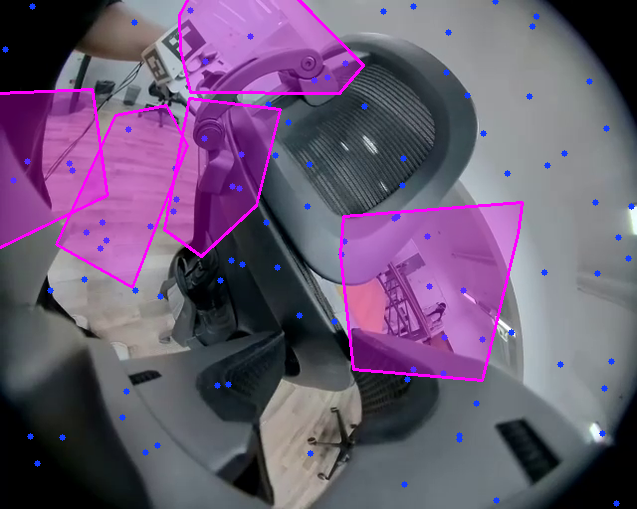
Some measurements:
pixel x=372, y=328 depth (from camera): 93.4 centimetres
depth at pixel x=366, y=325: 89.2 centimetres
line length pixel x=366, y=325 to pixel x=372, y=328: 8.7 centimetres
